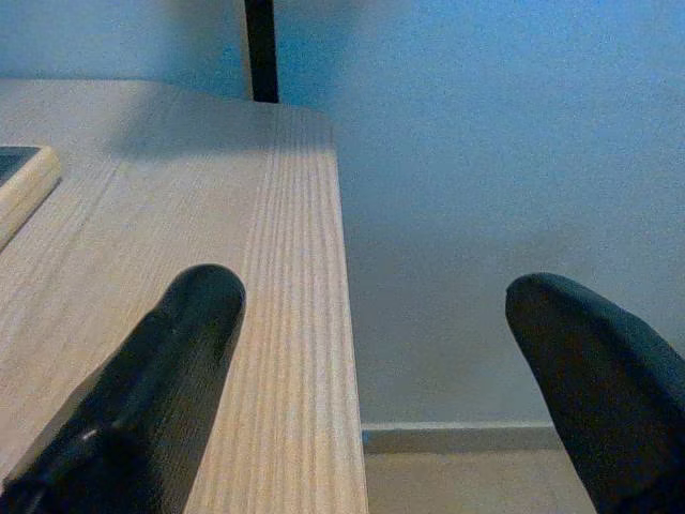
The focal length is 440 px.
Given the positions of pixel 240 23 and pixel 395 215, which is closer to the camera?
pixel 240 23

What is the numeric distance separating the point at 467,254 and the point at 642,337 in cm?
48.6

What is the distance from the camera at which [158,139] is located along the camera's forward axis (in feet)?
0.936

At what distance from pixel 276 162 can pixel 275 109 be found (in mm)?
83

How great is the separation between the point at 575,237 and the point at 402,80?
303 millimetres

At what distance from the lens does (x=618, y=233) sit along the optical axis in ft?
1.752

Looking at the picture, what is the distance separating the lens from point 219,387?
0.091 meters

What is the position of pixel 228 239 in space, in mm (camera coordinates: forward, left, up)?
(212, 58, 10)

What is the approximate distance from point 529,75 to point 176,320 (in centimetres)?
41.5

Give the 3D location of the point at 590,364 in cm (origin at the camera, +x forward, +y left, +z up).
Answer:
(7.4, -4.1, -1.8)

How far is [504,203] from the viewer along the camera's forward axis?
0.494m

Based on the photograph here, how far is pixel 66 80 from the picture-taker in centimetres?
34.0

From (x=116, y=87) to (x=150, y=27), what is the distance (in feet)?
0.172

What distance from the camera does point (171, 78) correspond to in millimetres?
359

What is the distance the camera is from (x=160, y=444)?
62 mm

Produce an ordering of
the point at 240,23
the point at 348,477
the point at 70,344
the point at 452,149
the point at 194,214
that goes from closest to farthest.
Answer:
the point at 348,477, the point at 70,344, the point at 194,214, the point at 240,23, the point at 452,149

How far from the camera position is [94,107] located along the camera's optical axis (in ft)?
1.019

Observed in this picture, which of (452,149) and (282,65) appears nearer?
(282,65)

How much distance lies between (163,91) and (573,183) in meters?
0.421

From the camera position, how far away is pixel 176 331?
71 mm

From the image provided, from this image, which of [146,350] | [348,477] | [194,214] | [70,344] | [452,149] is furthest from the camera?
[452,149]

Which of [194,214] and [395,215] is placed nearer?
[194,214]

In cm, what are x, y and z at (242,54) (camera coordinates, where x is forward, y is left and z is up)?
(34.5, 8.3, 16.4)
